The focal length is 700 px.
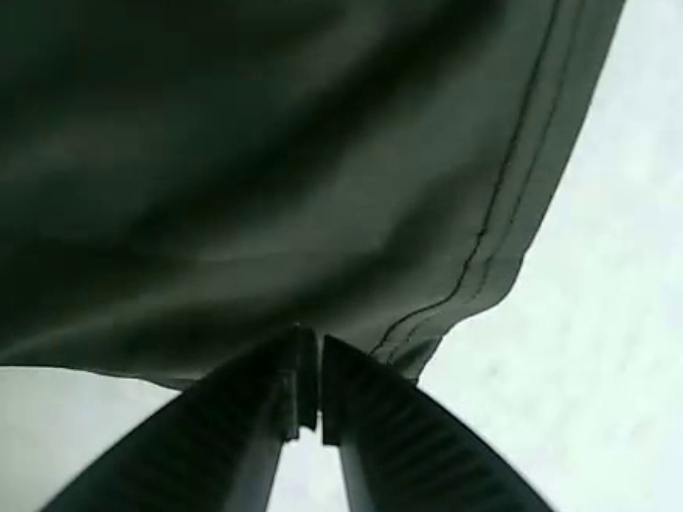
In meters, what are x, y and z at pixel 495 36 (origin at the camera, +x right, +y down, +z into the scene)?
(0.034, -0.048, 0.154)

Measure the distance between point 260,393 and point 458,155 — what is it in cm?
8.1

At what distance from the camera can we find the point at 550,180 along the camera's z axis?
0.573ft

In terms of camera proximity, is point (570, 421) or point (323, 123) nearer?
point (323, 123)

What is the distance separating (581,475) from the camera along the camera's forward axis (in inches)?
8.53

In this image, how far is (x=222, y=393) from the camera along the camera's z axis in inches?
4.53

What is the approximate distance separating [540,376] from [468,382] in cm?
2.1

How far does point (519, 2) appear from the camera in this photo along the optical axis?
15.0cm

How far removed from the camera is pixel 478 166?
169 millimetres

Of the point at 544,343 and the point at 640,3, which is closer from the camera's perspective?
the point at 640,3

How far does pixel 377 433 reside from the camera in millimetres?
105

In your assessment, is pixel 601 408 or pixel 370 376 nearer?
pixel 370 376

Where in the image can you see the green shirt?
(183, 83)

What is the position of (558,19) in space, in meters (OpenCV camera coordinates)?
(0.048, -0.052, 0.153)

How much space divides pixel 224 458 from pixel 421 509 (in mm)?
28

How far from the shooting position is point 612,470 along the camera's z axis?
0.706ft

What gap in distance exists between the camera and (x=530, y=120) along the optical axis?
165mm

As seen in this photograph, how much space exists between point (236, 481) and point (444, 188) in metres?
0.10
